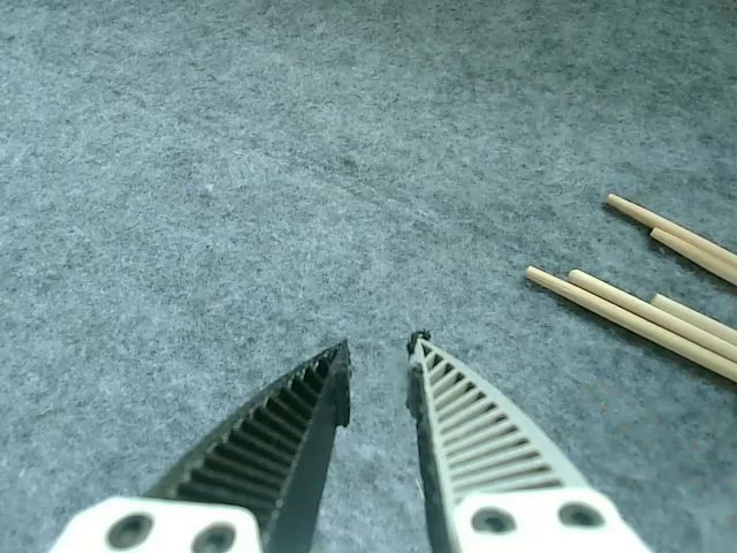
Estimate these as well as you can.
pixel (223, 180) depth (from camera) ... 0.221 m
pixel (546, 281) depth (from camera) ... 0.191 m
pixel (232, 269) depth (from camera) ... 0.200 m
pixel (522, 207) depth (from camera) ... 0.212 m
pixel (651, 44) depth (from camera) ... 0.258 m
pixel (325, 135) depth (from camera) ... 0.233 m
